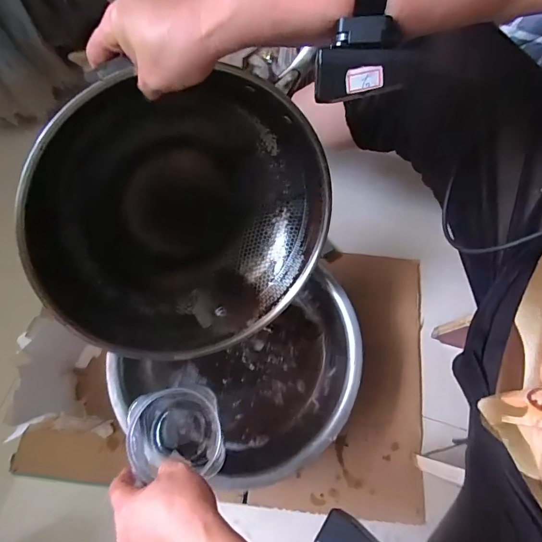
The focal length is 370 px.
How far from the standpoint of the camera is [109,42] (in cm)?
28.7

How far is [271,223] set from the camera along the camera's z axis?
1.690 ft

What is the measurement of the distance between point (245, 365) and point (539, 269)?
47.0 centimetres

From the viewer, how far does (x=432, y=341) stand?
0.678 metres

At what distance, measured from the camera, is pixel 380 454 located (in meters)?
0.613

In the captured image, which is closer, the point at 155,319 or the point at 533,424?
the point at 533,424

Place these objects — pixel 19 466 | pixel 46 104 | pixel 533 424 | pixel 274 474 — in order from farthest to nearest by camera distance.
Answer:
pixel 46 104, pixel 19 466, pixel 274 474, pixel 533 424

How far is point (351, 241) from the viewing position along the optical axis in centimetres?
71.3

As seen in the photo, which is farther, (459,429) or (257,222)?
(459,429)

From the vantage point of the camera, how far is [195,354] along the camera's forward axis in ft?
1.588

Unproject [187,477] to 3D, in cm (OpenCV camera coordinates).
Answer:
(-7.2, 17.9, 32.2)

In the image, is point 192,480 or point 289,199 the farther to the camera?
point 289,199

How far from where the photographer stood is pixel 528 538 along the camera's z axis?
0.900 feet

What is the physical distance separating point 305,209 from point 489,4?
290 mm

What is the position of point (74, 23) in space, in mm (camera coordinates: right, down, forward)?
(-434, -547, 825)

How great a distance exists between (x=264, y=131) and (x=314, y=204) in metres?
0.110

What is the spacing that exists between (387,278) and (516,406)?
46.7 cm

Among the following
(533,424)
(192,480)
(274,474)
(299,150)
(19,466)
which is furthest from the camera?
(19,466)

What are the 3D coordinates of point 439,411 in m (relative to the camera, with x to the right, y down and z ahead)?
(0.290, 0.242, 0.641)

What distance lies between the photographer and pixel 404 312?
0.681 metres

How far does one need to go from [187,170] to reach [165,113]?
73 mm

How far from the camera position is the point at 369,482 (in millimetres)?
597

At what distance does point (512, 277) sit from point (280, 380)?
1.270ft
